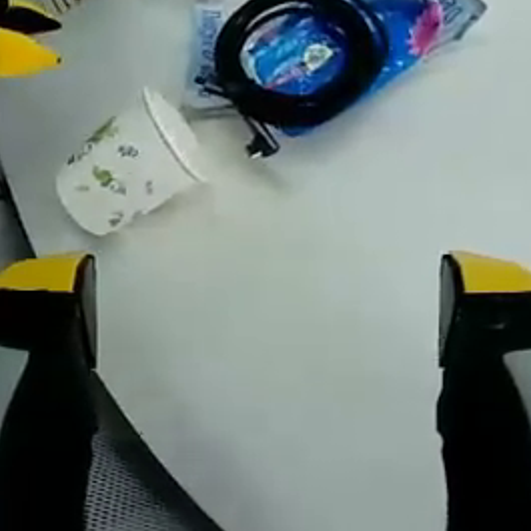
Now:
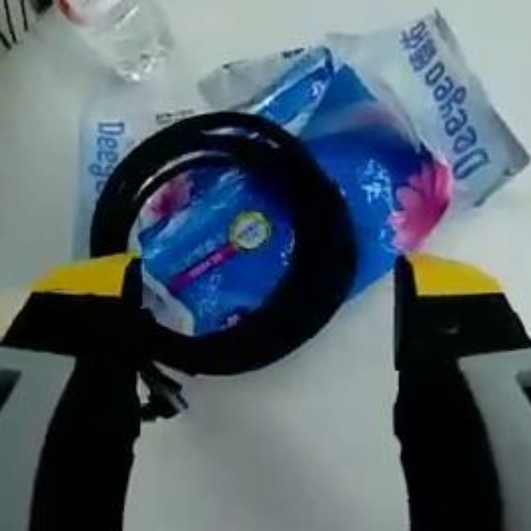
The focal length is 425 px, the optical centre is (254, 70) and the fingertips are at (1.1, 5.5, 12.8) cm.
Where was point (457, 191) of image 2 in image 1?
[444, 29]
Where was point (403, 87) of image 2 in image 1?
out of view
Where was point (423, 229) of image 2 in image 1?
[426, 44]
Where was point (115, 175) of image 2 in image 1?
[232, 17]
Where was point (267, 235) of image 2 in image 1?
[328, 57]
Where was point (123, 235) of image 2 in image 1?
[237, 51]
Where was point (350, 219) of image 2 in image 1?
[385, 34]
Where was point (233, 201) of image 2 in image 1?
[306, 37]
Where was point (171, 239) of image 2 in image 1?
[266, 57]
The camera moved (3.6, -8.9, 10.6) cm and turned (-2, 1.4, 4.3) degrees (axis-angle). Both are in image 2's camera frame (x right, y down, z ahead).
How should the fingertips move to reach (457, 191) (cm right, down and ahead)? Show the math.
Same point in image 1: (444, 29)
Lens distortion: too large to triangulate
Depth: about 14.4 cm
Right of the camera: about 7.8 cm
Down from the camera: about 4.6 cm
From the fingertips = (right, down, depth) - fingertips = (7.8, 4.6, 14.4) - (1.1, 5.5, 12.8) = (6.7, -0.9, 1.6) cm
Between the fingers? no
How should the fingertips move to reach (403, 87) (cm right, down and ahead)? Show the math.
Same point in image 1: out of view, so can't triangulate
Depth: about 18.9 cm
Right of the camera: about 7.0 cm
Down from the camera: about 0.8 cm
From the fingertips = (right, down, depth) - fingertips = (7.0, 0.8, 18.9) - (1.1, 5.5, 12.8) = (5.9, -4.7, 6.1) cm
Between the fingers? no
